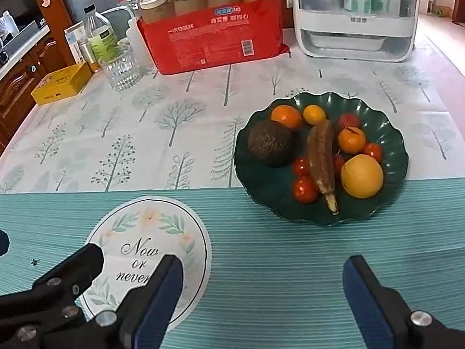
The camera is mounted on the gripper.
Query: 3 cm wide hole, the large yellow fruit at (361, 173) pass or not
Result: no
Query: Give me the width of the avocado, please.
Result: approximately 6.0 cm
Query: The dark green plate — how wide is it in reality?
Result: approximately 23.7 cm
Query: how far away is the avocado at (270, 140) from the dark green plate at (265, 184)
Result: approximately 5.7 cm
